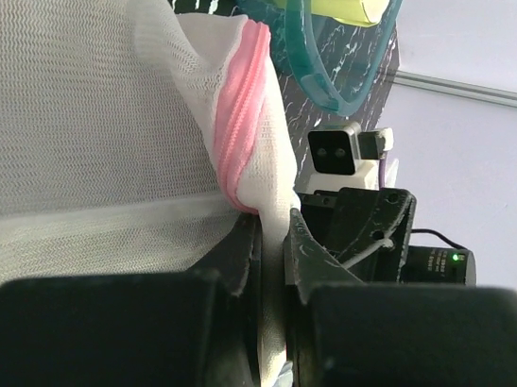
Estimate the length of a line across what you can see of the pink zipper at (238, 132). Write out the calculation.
Physical span ≈ 6.2 cm
Edges: (233, 204), (247, 21)
Span in the image = √((247 − 233)² + (204 − 21)²) = 184 px
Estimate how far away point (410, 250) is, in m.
0.317
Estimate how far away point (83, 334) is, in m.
0.031
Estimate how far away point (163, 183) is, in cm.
14.1
